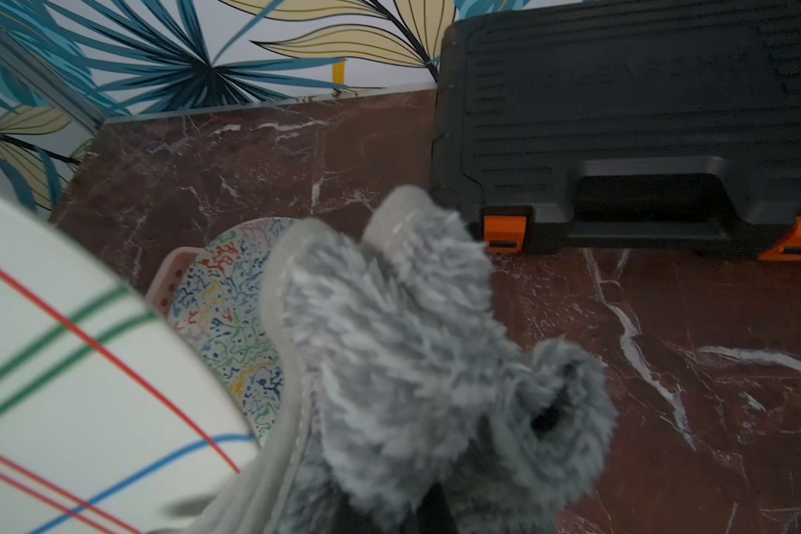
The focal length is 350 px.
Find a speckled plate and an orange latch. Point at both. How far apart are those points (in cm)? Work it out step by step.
Speckled plate: pixel (215, 305), depth ≈ 34.6 cm
Orange latch: pixel (503, 227), depth ≈ 31.9 cm
Difference across the image ≈ 28.4 cm
Depth difference = 34.6 - 31.9 = 2.7 cm
Distance = sqrt(difference across the image^2 + depth difference^2) = sqrt(28.4^2 + 2.7^2) = 28.5 cm
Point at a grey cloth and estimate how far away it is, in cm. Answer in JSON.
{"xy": [413, 418], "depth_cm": 6.6}
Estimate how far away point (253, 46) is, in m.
0.520
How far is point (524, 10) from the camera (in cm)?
41.4
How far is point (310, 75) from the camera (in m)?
0.550
